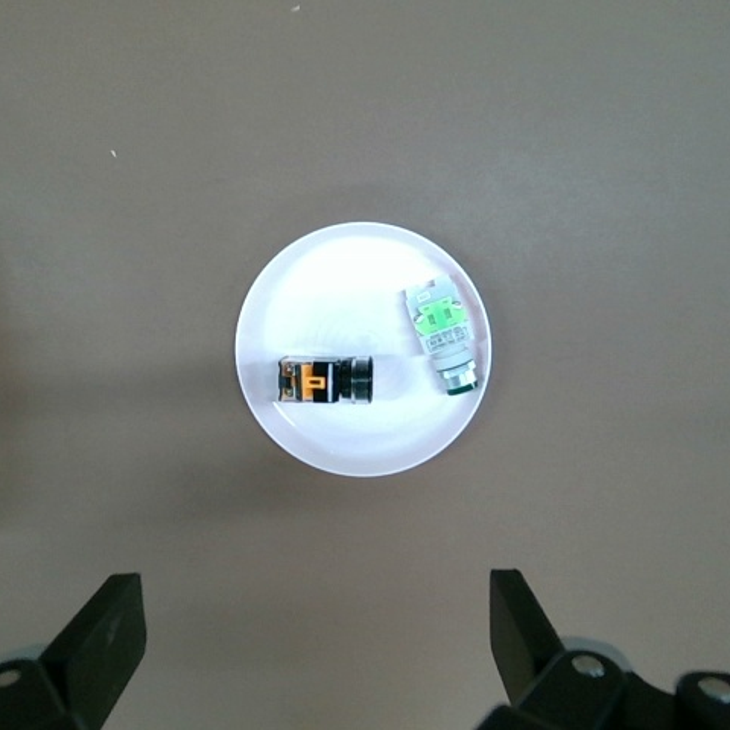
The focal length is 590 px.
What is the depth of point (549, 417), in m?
0.440
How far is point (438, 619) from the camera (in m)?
0.466
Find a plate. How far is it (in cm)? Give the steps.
Pixel: (329, 300)
Edges: (236, 349), (490, 349)
Span in the image = 490 - 236 = 254 px
True span ≈ 18.3 cm
Depth = focal length · true span / span in the image = 590 · 18.3 / 254 = 42.5 cm
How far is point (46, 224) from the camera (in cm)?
43.9
